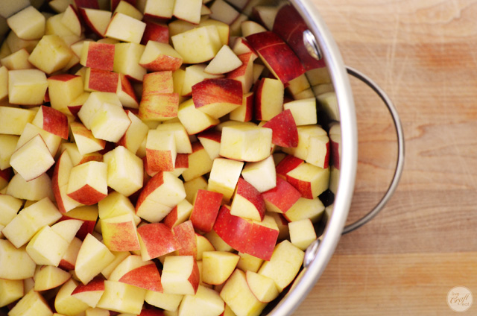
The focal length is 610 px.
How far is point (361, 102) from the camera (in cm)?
45.2
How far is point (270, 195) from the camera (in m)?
0.405
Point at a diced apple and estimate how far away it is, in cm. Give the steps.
Pixel: (283, 264)
Opposite edges: (273, 280), (294, 246)
Apparent size = sqrt((294 - 273)**2 + (280 - 246)**2) = 40 px
Real size ~ 2.6 cm
Depth = focal length * real size / apparent size = 610 * 2.6 / 40 = 39.6 cm
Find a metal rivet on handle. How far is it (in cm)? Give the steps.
Pixel: (311, 45)
Opposite edges: (305, 30), (318, 59)
Apparent size = sqrt((318 - 305)**2 + (59 - 30)**2) = 32 px
Real size ~ 2.0 cm
Depth = focal length * real size / apparent size = 610 * 2.0 / 32 = 38.1 cm
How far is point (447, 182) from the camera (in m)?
0.451
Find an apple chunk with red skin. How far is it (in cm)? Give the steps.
Pixel: (247, 234)
Opposite edges: (215, 220), (274, 245)
Apparent size = sqrt((274 - 215)**2 + (245 - 220)**2) = 64 px
Real size ~ 4.1 cm
Depth = focal length * real size / apparent size = 610 * 4.1 / 64 = 39.1 cm
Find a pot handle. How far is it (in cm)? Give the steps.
Pixel: (399, 151)
Opposite edges: (372, 218), (382, 90)
Apparent size = sqrt((382 - 372)**2 + (218 - 90)**2) = 128 px
Real size ~ 8.2 cm
Depth = focal length * real size / apparent size = 610 * 8.2 / 128 = 39.1 cm
